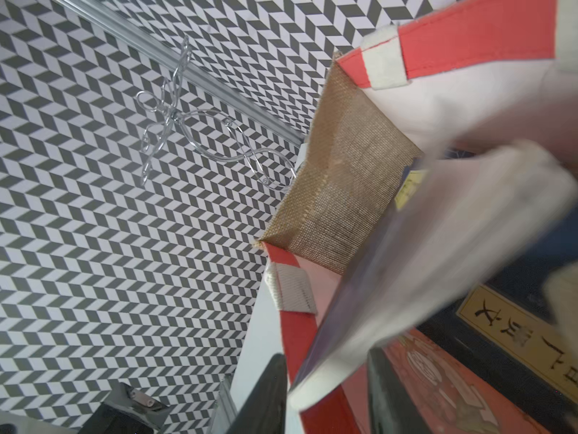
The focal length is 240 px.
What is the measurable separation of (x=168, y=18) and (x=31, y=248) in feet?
1.57

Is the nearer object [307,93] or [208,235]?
[307,93]

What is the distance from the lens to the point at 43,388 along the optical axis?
0.53m

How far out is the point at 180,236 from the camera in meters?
0.63

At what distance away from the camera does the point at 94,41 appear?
0.52 m

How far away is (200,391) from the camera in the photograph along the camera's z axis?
69.7cm

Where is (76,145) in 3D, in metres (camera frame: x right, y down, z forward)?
(-0.420, -0.130, 0.519)

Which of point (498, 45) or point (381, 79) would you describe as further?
point (381, 79)

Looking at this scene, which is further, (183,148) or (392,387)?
(183,148)

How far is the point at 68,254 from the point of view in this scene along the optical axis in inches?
20.72

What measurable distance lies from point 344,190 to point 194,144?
494mm

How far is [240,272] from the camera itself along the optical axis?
720 millimetres

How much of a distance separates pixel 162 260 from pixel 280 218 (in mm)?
507

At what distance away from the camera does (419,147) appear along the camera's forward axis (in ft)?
0.82

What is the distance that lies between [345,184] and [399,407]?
0.649ft

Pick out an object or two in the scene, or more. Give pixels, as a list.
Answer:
- yellow label (510,330)

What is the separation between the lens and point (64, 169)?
51.3 centimetres

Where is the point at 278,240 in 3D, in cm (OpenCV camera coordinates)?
(-0.9, 2.1, 22.9)
